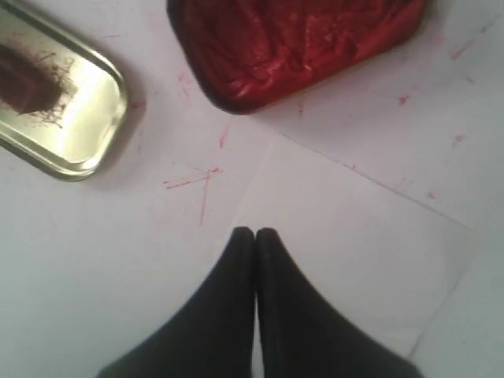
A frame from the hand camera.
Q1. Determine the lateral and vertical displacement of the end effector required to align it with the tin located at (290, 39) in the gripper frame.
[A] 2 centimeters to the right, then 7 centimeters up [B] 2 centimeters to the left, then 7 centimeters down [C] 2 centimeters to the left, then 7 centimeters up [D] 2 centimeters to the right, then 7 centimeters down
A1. A

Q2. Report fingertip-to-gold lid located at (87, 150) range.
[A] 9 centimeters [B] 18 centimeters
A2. B

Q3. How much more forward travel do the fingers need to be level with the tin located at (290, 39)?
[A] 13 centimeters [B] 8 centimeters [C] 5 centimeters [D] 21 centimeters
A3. A

